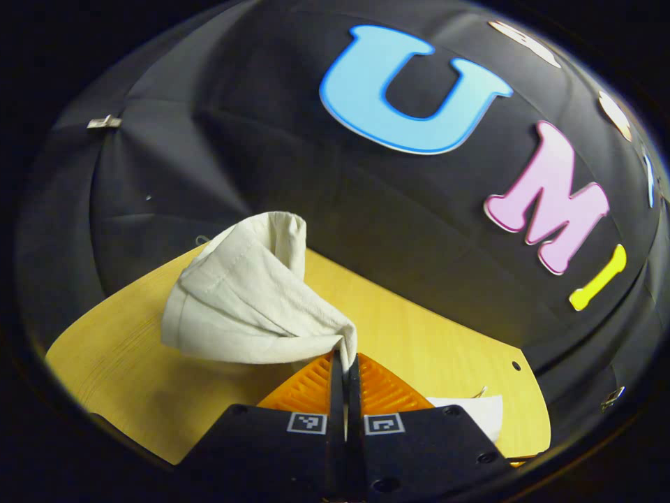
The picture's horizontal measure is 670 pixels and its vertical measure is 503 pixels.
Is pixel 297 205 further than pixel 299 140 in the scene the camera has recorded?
Yes

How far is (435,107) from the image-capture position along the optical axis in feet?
0.891

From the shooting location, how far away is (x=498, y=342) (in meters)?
0.544

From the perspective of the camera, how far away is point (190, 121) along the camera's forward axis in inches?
14.95

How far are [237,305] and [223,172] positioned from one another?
20.17 inches

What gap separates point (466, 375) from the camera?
369 millimetres

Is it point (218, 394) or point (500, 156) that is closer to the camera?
point (218, 394)

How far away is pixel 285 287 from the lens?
0.451 feet

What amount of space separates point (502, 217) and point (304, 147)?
0.426 meters

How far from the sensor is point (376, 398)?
0.256 ft

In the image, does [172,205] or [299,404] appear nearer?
[299,404]

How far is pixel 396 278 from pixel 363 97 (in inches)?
18.26

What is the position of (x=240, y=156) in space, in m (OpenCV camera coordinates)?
(-0.227, -0.255, 0.454)

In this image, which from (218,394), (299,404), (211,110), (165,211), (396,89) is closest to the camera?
(299,404)

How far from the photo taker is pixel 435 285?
0.514m

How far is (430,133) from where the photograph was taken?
0.304 metres

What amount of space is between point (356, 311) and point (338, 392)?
366 mm

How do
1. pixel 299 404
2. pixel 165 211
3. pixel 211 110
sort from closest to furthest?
pixel 299 404 < pixel 211 110 < pixel 165 211

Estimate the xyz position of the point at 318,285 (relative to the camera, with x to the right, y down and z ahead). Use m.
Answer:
(-0.035, 0.082, 0.468)

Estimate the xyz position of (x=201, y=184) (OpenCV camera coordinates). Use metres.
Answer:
(-0.350, -0.199, 0.484)

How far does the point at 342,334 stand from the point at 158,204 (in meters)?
0.593

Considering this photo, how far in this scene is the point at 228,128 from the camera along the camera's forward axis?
0.401m

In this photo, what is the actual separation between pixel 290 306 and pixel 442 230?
384 millimetres
